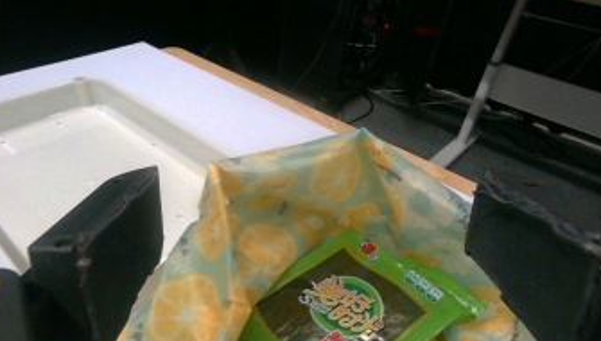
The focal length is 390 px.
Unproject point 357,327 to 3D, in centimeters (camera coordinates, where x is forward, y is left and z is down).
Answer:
(26.1, -3.8, 10.4)

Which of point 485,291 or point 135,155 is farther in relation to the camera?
point 135,155

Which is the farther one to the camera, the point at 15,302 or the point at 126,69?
the point at 126,69

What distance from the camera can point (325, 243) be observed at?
1.045 ft

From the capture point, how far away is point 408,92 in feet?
6.77

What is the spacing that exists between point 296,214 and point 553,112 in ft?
5.25

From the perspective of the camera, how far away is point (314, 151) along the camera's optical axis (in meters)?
0.26

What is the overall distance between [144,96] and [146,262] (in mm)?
507

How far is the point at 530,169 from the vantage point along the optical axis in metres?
1.85

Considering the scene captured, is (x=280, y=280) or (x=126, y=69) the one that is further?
(x=126, y=69)

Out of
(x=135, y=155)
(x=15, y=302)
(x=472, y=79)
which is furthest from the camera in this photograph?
(x=472, y=79)

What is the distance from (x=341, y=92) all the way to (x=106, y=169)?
155.1 cm

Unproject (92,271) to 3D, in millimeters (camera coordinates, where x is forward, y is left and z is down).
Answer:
(61, 34, 16)

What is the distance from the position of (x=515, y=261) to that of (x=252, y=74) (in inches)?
69.58

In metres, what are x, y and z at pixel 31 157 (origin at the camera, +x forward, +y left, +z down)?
(0.399, 0.289, -0.015)

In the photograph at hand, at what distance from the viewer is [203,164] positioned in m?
0.41

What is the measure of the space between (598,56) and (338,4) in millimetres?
964

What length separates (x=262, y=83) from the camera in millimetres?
1785

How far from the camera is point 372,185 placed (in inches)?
11.35

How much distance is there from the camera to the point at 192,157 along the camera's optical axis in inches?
16.46

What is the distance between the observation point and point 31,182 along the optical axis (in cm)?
37.0

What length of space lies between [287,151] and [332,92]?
157.9cm

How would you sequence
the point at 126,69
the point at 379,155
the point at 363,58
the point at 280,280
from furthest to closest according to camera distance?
the point at 363,58, the point at 126,69, the point at 280,280, the point at 379,155
